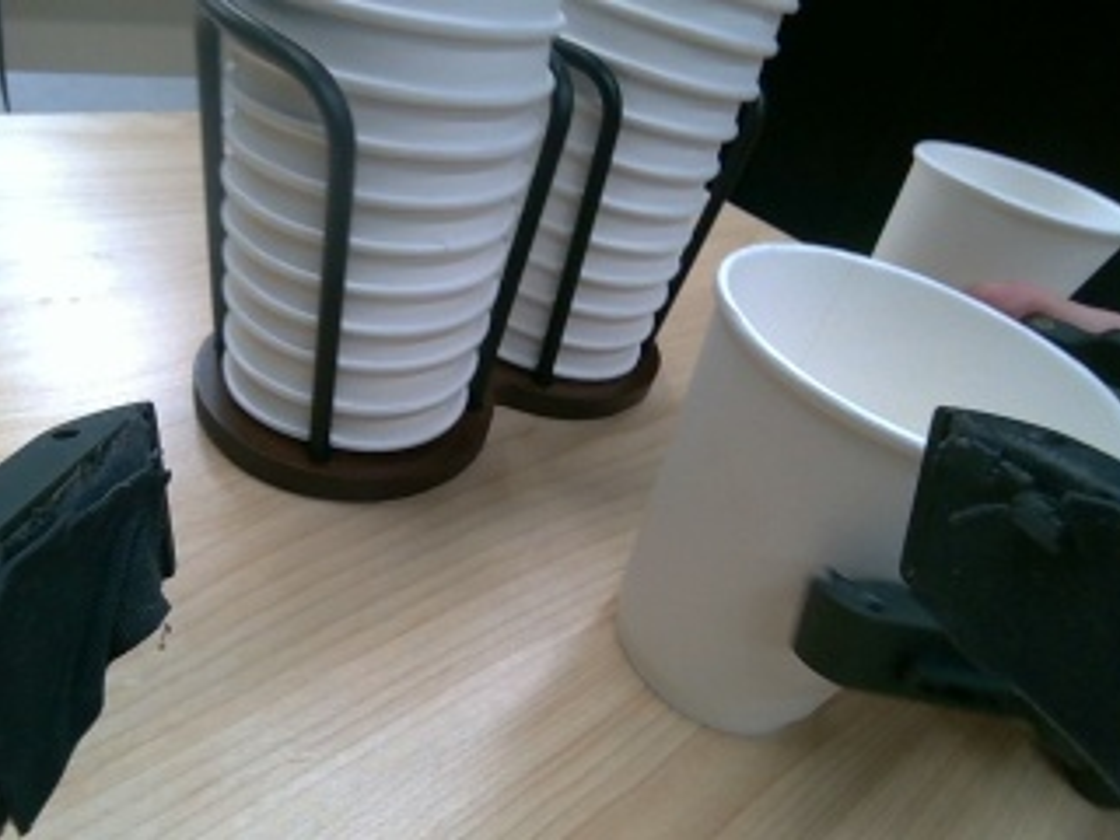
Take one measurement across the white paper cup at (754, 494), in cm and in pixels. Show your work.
Actual size ≈ 11.8 cm
Edges: (621, 595), (997, 314)
Size in pixels = √((997 - 621)² + (595 - 314)²) = 469 px
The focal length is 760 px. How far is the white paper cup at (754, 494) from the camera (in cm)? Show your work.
Distance = focal length × actual size / size in pixels = 760 × 11.8 / 469 = 19.1 cm
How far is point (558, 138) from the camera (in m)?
0.221
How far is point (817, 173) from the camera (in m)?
1.159
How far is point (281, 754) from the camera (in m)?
0.175
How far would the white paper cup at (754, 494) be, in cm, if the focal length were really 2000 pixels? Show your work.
Distance = focal length × actual size / size in pixels = 2000 × 11.8 / 469 = 50.3 cm
